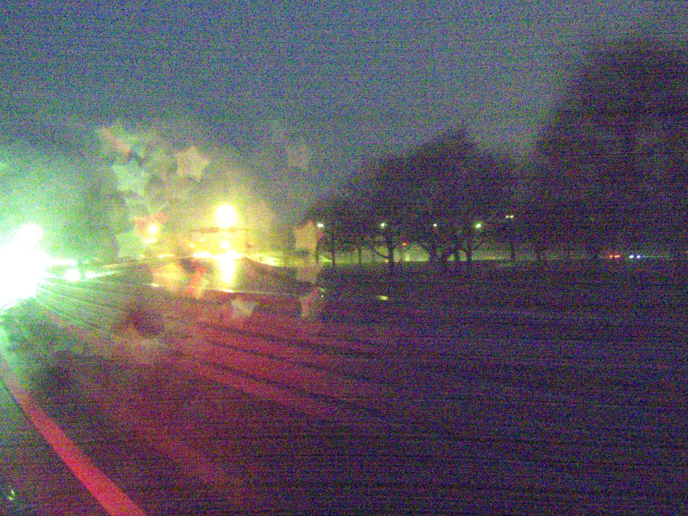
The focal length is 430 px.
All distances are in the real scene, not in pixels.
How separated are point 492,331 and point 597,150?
1184cm

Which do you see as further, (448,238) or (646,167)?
(448,238)

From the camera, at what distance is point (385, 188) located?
3084 centimetres

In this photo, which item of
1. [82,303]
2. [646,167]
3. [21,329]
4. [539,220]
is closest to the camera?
[82,303]

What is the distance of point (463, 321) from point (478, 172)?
21.6 metres

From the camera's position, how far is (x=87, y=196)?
70.6 metres

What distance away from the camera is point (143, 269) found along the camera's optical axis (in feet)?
158

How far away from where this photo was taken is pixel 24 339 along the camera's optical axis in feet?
29.0

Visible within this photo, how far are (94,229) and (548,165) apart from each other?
69.6 meters

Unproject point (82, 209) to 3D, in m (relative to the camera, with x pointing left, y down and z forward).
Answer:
(41.04, -7.40, 66.06)

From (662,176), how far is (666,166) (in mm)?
881

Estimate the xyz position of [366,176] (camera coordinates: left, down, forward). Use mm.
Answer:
(-2243, -7804, 42678)

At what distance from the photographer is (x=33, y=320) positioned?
10.3 m

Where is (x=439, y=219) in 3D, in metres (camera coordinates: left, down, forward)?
(-7.37, -2.88, 33.49)

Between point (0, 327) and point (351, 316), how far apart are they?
872 centimetres

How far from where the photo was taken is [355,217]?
40.2 metres

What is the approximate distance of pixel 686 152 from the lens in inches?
679

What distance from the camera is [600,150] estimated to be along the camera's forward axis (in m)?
16.8

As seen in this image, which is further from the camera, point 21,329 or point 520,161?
point 520,161

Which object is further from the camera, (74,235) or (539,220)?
(74,235)

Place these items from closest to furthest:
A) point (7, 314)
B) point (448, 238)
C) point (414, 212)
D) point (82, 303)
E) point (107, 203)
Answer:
point (82, 303) < point (7, 314) < point (414, 212) < point (448, 238) < point (107, 203)

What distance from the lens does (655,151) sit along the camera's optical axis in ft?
54.3

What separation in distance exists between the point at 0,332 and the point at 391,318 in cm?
909
